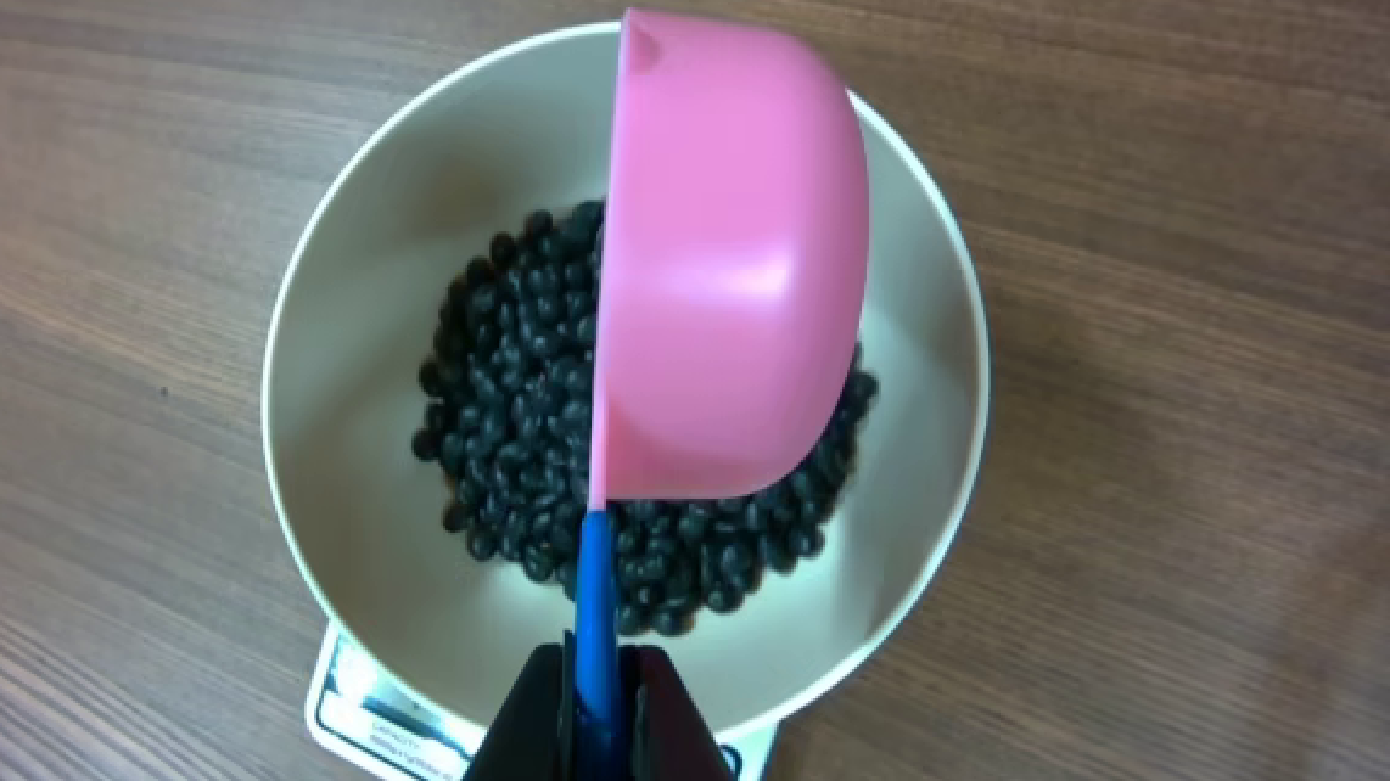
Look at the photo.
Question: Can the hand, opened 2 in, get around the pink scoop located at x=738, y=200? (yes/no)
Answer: Yes

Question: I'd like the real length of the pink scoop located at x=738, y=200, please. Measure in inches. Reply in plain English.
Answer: Roughly 2.6 in at its longest.

